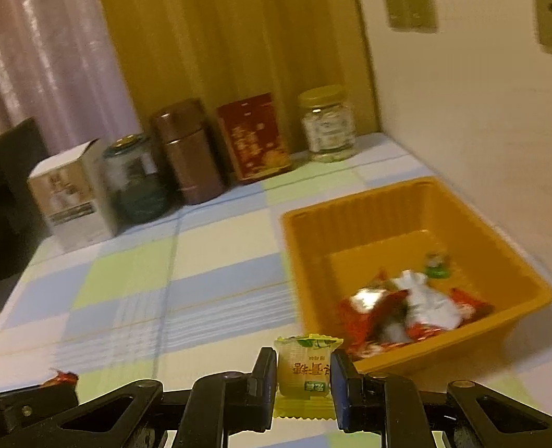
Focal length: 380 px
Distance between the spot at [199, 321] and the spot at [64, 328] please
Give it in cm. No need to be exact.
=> 24 centimetres
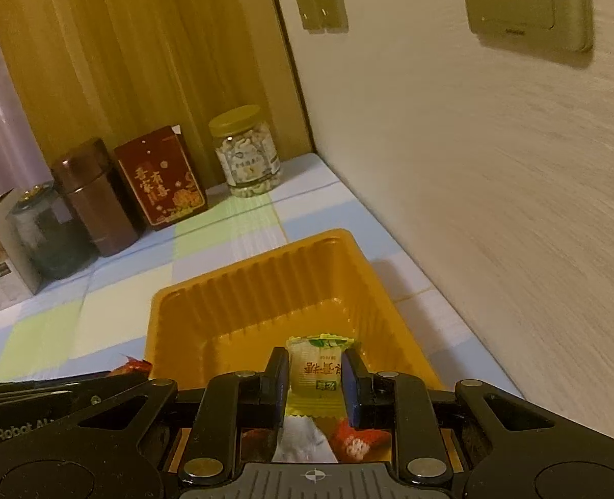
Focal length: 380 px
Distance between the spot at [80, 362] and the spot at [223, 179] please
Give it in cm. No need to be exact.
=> 43 centimetres
